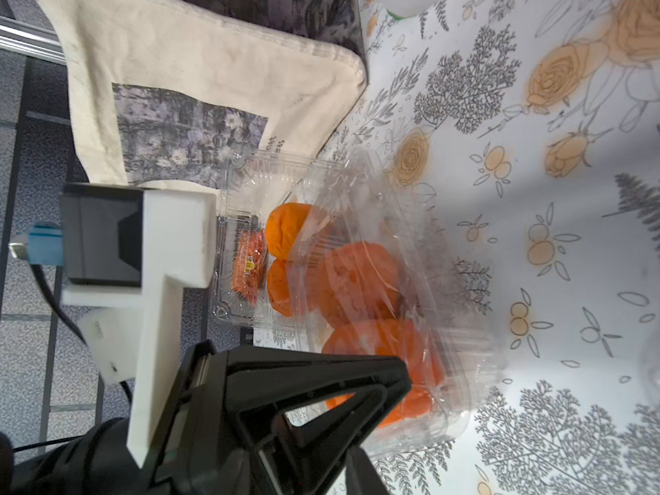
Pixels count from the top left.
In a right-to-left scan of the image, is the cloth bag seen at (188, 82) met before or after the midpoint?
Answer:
After
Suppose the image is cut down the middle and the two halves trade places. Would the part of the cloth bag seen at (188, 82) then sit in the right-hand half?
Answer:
Yes
